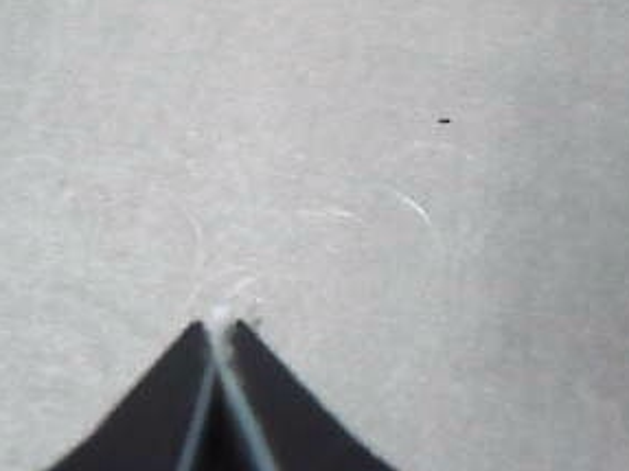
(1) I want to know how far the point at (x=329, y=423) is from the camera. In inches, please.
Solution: roughly 3.9 in
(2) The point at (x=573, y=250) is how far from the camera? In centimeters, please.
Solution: roughly 42.9 cm
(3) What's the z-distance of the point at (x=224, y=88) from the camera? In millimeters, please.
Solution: roughly 442 mm
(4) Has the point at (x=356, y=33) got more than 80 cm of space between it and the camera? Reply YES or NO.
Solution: NO
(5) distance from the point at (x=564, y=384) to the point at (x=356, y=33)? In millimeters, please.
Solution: roughly 178 mm
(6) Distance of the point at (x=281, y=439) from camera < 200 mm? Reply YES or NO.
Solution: YES
